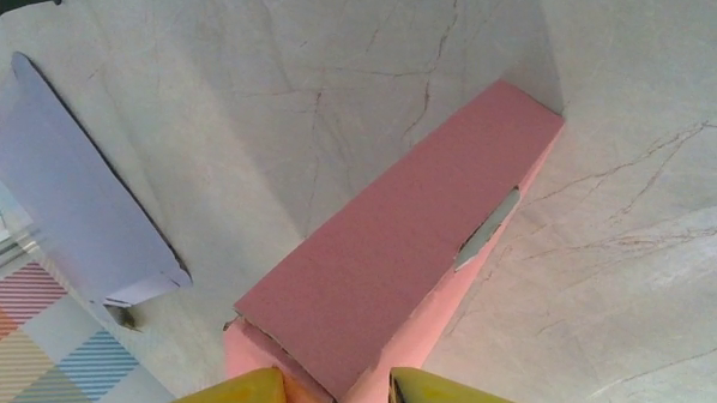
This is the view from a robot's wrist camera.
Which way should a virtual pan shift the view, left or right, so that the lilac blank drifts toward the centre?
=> Left
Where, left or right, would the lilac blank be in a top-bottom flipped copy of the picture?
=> Left
